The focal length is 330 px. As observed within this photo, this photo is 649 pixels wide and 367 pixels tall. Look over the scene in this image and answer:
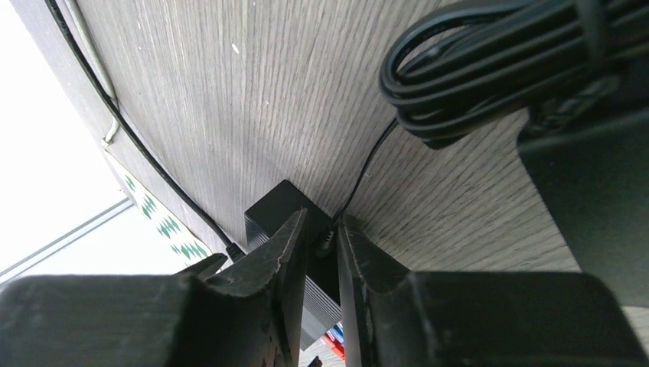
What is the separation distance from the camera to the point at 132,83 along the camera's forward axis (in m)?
0.256

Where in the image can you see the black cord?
(363,173)

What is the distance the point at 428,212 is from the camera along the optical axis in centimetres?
11.0

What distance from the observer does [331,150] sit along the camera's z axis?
0.418 ft

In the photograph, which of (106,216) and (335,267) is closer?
(335,267)

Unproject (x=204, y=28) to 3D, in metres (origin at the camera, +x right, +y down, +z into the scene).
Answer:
(-0.052, -0.066, 0.140)

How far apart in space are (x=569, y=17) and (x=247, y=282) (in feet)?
0.232

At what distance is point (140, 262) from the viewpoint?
32.14 inches

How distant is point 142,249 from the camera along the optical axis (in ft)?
2.731

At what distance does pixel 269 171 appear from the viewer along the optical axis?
6.93 inches

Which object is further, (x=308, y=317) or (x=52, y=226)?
(x=52, y=226)

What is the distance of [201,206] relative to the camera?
32.9cm

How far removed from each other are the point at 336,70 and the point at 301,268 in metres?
0.071

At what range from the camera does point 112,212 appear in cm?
83.6

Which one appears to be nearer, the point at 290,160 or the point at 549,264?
the point at 549,264

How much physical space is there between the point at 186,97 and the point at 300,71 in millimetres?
111

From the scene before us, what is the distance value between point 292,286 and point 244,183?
12.3cm

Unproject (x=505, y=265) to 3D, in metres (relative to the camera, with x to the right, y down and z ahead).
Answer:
(0.055, 0.025, 0.101)
